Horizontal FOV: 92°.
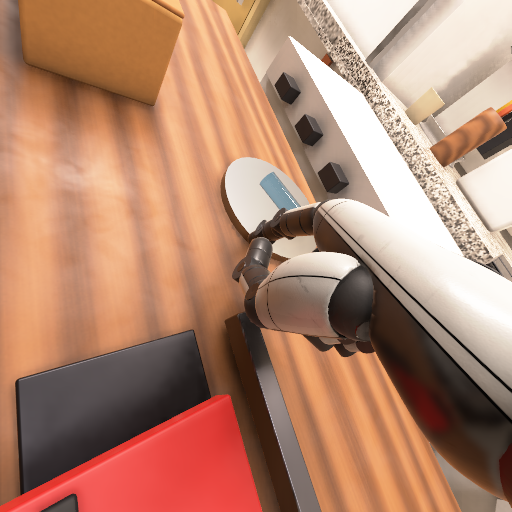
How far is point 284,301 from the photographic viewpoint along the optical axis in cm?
11.8

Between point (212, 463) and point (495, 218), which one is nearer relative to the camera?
point (212, 463)

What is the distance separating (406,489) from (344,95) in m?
0.807

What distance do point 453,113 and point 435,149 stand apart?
30.2 centimetres

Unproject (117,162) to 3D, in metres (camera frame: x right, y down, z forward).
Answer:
(-0.137, -0.093, 0.243)

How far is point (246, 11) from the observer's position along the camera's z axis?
4.417 ft

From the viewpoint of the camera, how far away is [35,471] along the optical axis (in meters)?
0.127

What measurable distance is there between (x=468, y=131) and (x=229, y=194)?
3.093ft

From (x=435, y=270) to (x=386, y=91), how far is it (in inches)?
42.17

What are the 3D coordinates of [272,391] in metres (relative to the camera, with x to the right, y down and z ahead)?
(0.013, 0.111, 0.200)

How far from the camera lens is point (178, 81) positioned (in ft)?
1.193

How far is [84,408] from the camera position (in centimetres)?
14.9

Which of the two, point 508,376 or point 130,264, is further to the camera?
point 130,264

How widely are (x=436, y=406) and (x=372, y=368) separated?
12.42 inches

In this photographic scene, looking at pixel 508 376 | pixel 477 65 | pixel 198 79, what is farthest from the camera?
pixel 477 65

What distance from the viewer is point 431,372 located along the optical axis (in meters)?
0.068

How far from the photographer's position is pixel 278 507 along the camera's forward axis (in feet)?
0.634

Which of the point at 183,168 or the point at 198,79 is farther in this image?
the point at 198,79

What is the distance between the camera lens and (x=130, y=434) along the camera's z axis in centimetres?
15.6

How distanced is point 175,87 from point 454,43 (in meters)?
1.076

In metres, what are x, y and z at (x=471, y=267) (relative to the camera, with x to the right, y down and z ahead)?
(0.070, 0.004, 0.080)

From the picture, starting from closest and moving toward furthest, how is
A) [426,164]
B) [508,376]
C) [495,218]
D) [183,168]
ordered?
[508,376] < [183,168] < [426,164] < [495,218]

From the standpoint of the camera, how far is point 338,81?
704 mm
